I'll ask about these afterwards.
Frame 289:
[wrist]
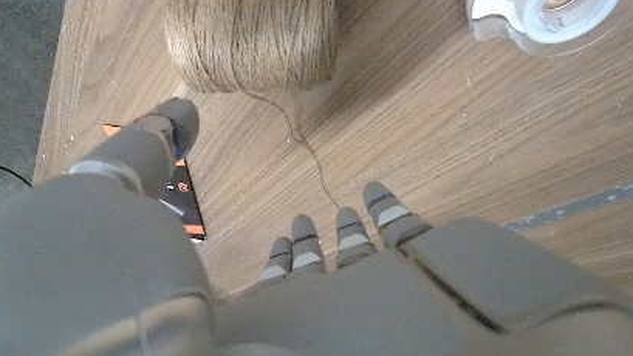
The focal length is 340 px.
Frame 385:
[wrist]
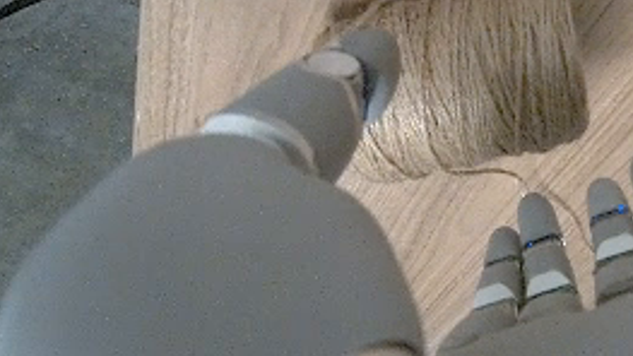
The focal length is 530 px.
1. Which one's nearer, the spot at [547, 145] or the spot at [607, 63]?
spot at [547, 145]
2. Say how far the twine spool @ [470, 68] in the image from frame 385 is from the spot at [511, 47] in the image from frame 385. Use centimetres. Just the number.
1.7
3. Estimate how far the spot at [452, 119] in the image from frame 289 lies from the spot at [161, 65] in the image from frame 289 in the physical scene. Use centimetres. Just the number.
25.7
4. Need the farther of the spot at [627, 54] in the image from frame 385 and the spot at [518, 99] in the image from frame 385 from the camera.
spot at [627, 54] in the image from frame 385
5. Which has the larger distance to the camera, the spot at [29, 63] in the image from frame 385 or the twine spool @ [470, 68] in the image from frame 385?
spot at [29, 63] in the image from frame 385
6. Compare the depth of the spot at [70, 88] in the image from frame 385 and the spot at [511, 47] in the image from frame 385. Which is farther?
spot at [70, 88] in the image from frame 385
